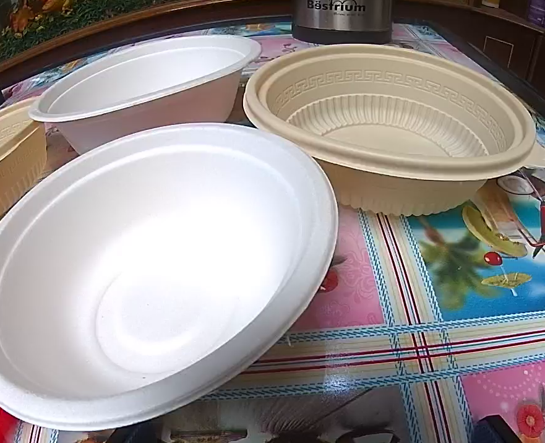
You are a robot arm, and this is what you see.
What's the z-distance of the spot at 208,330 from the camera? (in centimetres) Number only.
13.4
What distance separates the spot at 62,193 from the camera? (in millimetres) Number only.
149
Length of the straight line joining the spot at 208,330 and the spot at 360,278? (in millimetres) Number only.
63
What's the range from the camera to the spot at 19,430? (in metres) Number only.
0.107
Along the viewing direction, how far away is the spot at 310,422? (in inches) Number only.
4.2
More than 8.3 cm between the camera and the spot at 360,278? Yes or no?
Yes.
